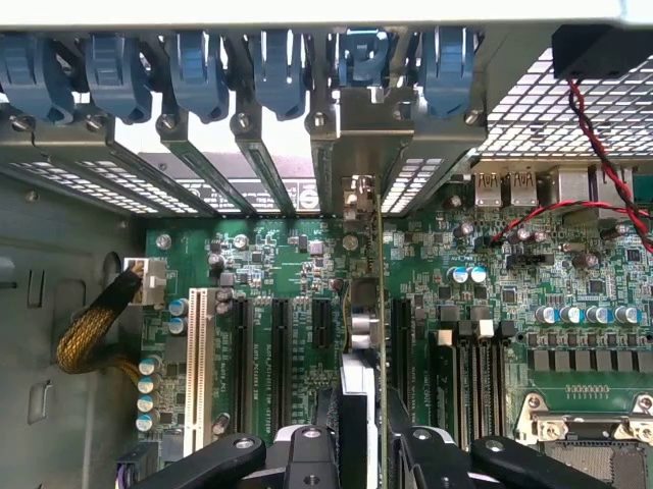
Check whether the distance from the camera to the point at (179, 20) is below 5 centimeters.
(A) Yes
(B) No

(B)

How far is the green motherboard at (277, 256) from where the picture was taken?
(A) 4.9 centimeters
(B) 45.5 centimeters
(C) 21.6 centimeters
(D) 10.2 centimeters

(C)

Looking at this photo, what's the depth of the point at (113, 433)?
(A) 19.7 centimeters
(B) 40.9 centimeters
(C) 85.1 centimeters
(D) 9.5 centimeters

(A)

